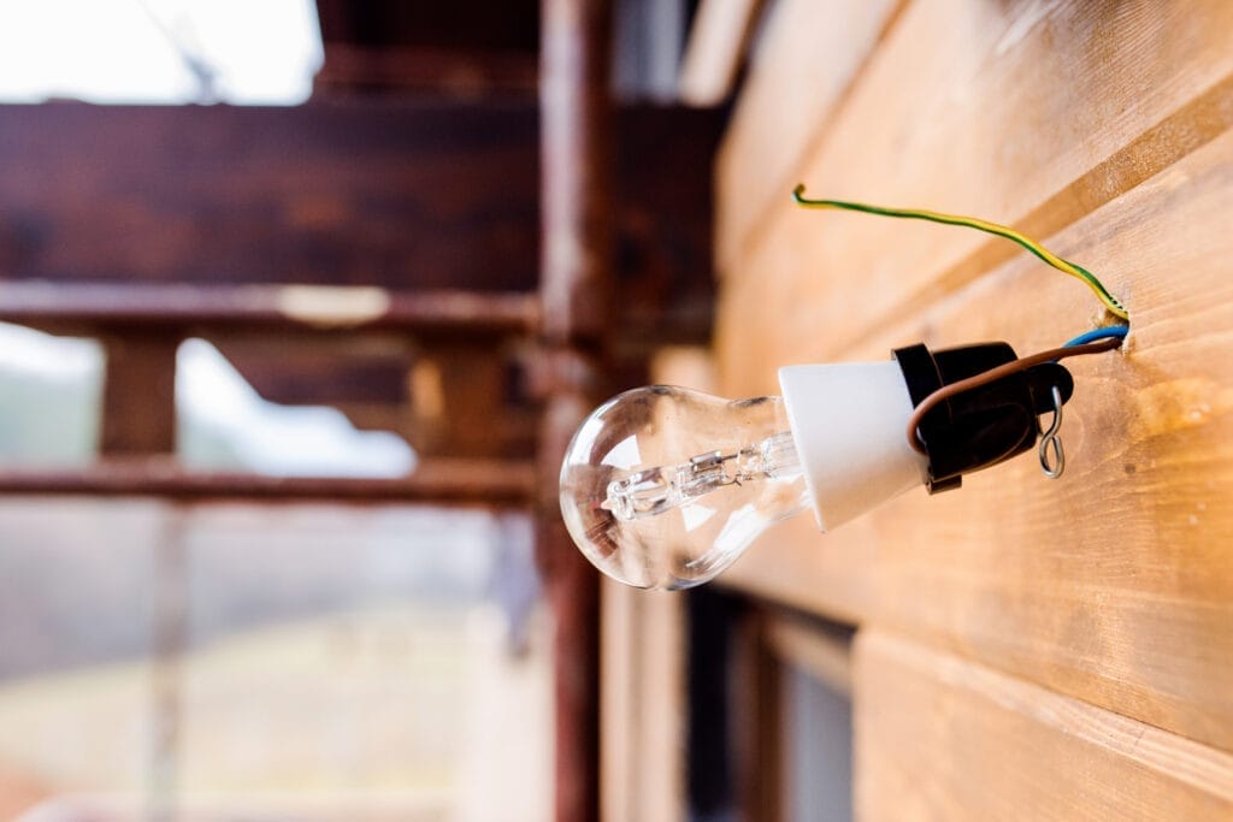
When you look at this photo, can you tell me which of the two, the glass bulb envelope or the black socket housing, is positioned farther away from the camera that took it?
[1] the black socket housing
[2] the glass bulb envelope
-> 2
Judging by the image, how wide do you think the green and yellow striped wire at pixel (981, 226) is, in mm?
-> 3 millimetres.
open gripper how much for the brown wire at pixel (996, 376), in mm?
-> 3 millimetres.
Not the length, the width: how wide is the glass bulb envelope?
[1] 224 millimetres
[2] 123 millimetres
[3] 410 millimetres
[4] 67 millimetres
-> 4
